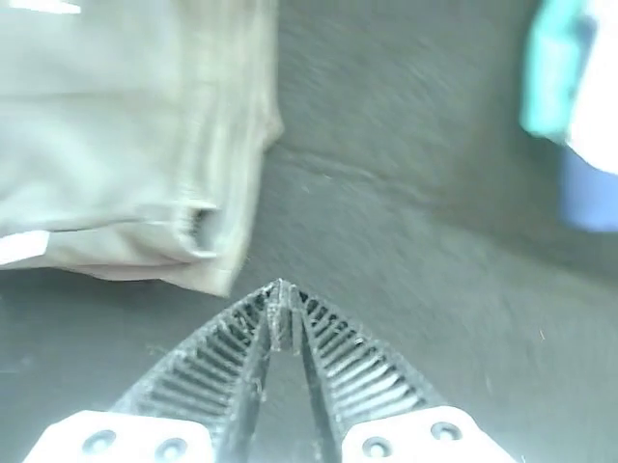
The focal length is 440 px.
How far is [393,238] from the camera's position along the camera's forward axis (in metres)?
0.219

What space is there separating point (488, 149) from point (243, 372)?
185mm

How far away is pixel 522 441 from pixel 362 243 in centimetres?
12.6

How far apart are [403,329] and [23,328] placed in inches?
7.02

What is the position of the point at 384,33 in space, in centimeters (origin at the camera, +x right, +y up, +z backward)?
(4.1, 9.9, -22.6)

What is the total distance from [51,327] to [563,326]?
249 millimetres

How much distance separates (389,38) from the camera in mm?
226

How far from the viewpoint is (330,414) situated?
0.275 feet

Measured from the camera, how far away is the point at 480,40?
0.230 m

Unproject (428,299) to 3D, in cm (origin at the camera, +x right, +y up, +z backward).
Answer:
(6.2, -3.7, -21.8)

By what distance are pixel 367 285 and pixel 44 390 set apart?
6.22 inches

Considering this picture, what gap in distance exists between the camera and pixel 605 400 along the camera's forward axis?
0.731 ft

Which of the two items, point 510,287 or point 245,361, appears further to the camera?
point 510,287

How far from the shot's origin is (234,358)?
9.6cm

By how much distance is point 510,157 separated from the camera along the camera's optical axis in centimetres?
22.7

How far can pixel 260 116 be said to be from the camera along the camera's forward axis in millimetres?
215

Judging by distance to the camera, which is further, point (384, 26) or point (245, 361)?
point (384, 26)

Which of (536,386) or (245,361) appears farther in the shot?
(536,386)

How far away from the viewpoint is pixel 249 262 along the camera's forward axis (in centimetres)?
21.3

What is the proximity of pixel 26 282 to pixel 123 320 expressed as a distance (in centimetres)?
4.7

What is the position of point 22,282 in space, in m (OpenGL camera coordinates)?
(-0.131, -0.026, -0.204)
